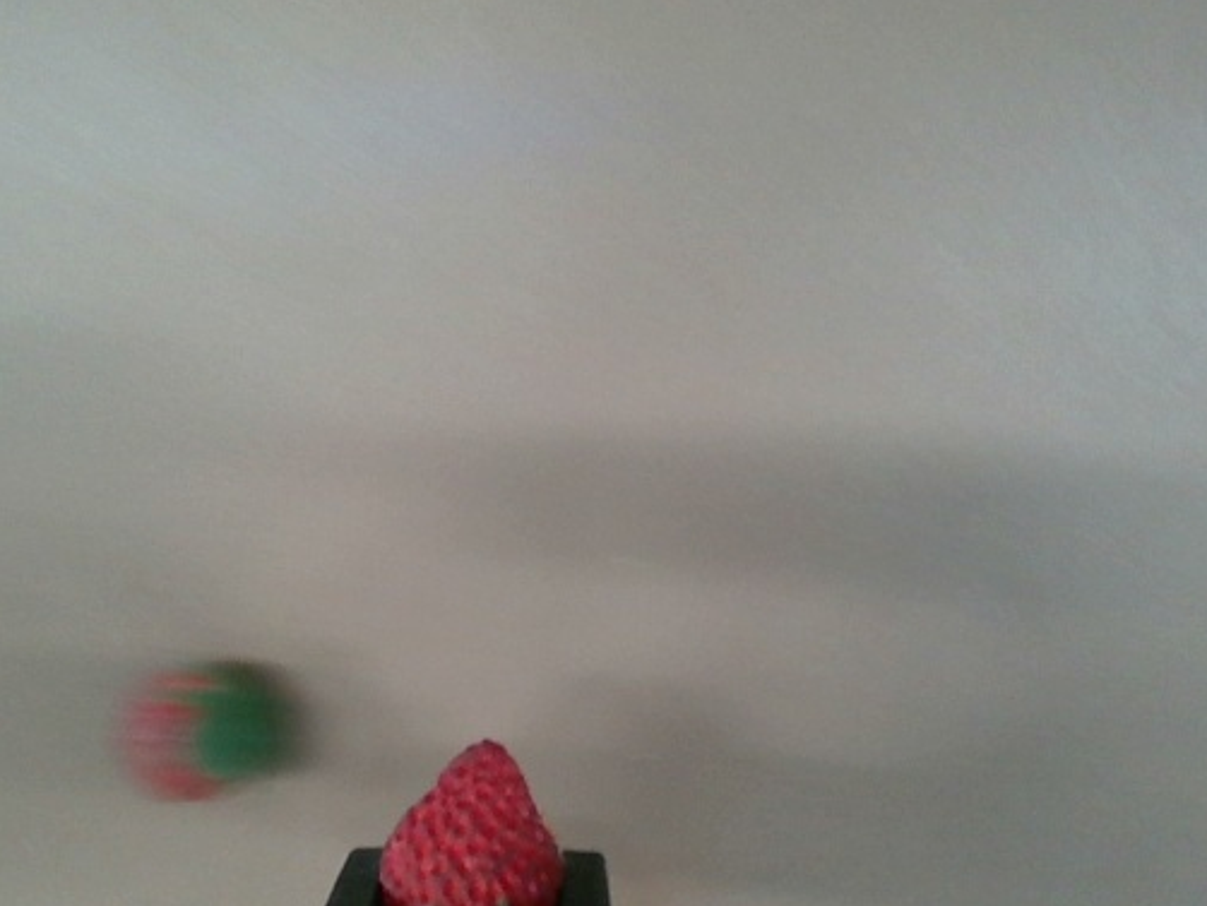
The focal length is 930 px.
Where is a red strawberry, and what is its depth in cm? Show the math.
Position in the image: (472, 873)
Endpoints: (381, 875), (561, 875)
Apparent size = 561 - 381 = 180 px
Physical size ≈ 2.8 cm
Distance = focal length * physical size / apparent size = 930 * 2.8 / 180 = 14.5 cm
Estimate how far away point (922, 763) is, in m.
0.232
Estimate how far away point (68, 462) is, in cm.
21.6
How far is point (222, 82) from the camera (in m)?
0.192
